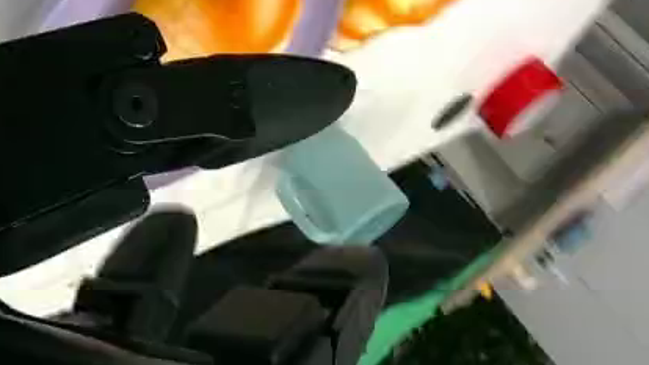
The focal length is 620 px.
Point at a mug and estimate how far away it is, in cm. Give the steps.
Position in the image: (342, 201)
Edge pixels: (296, 225), (370, 159)
Size in the image = sqrt((370 - 296)**2 + (225 - 159)**2) = 99 px
True size ~ 8.7 cm
Distance = focal length * true size / size in the image = 620 * 8.7 / 99 = 54.5 cm
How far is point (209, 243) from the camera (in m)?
0.580
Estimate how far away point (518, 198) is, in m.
2.581
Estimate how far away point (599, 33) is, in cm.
218.1
